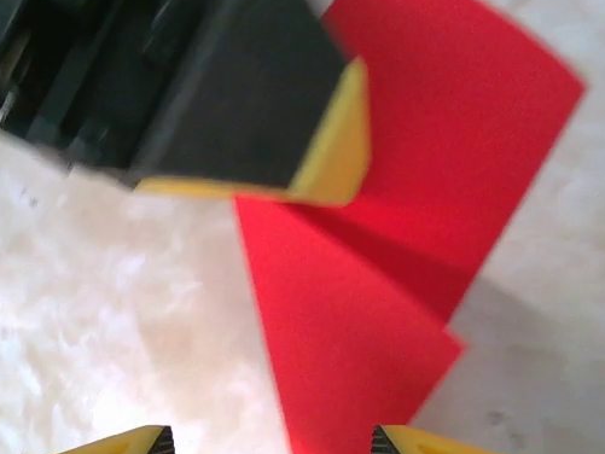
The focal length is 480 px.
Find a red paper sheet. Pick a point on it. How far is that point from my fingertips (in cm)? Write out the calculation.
Where the fingertips would meet: at (273, 449), depth ≈ 9.3 cm
Red paper sheet: at (472, 102), depth ≈ 18.3 cm
Ahead = object depth - fingertip depth = 18.3 - 9.3 = 9.0 cm
Right of the fingertips ≈ 7.8 cm
Down from the fingertips ≈ -10.0 cm
Total distance = √(ahead² + right² + down²) = √(9.0² + 7.8² + (-10.0)²) = 15.6 cm
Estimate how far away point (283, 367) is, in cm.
18.3
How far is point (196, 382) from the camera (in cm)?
19.4
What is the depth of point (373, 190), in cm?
18.7
